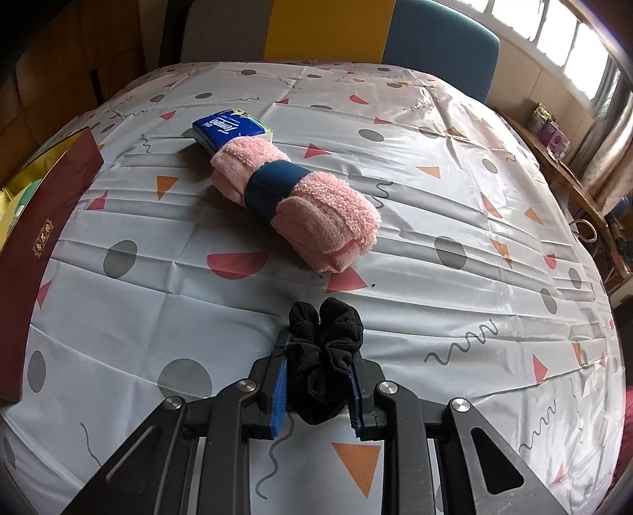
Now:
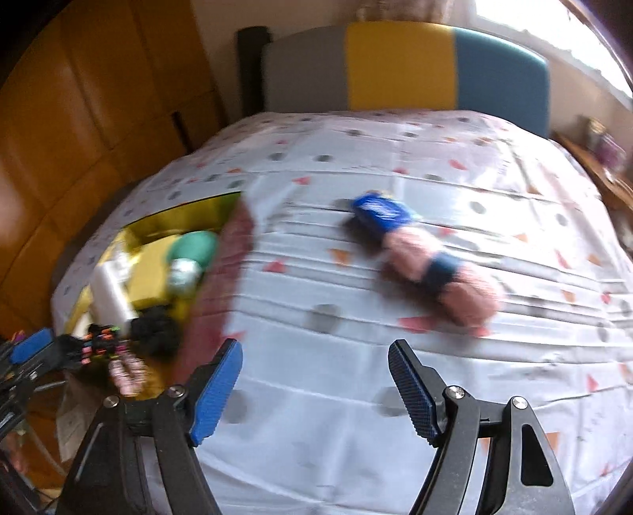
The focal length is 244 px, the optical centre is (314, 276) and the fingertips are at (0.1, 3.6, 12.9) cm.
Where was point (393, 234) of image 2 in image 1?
[223, 146]
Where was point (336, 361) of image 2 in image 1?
[121, 315]
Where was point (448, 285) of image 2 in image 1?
[282, 202]
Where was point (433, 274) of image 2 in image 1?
[262, 187]
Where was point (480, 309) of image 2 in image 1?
[329, 237]
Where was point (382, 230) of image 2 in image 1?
[217, 147]
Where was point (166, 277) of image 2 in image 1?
[9, 225]
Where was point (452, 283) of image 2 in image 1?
[287, 199]
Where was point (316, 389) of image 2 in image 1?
[97, 354]
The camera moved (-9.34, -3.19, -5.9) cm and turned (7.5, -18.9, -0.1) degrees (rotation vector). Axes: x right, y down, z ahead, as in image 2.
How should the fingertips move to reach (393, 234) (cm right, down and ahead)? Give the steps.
Same point in image 1: (223, 146)
Lens distortion: too large to triangulate
Depth by eye: about 23.8 cm
Right of the camera: about 8.1 cm
Down from the camera: about -4.3 cm
From the fingertips = (right, down, depth) - fingertips = (8.1, -4.3, 23.8) - (0.1, 3.6, 12.9) = (8.0, -7.9, 10.9) cm
If I closed now, would that point be between the fingertips? no
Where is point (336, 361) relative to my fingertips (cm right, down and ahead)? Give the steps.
Same point in image 1: (121, 315)
Lens distortion: too large to triangulate
Depth by eye: about 19.7 cm
Right of the camera: about 1.9 cm
Down from the camera: about 7.1 cm
From the fingertips = (right, down, depth) - fingertips = (1.9, 7.1, 19.7) - (0.1, 3.6, 12.9) = (1.8, 3.5, 6.8) cm
If I closed now, would that point be between the fingertips? no
